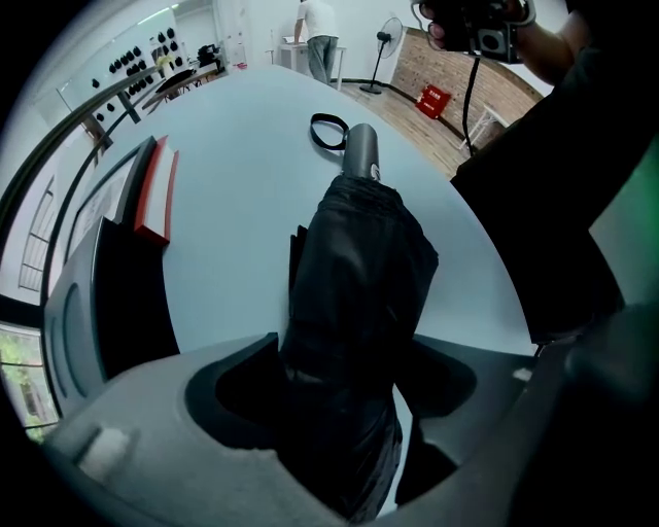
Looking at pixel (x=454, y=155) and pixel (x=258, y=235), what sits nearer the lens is pixel (x=258, y=235).
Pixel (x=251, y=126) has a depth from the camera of 17.2 cm.
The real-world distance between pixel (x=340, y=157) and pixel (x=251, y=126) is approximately 15.1 cm.
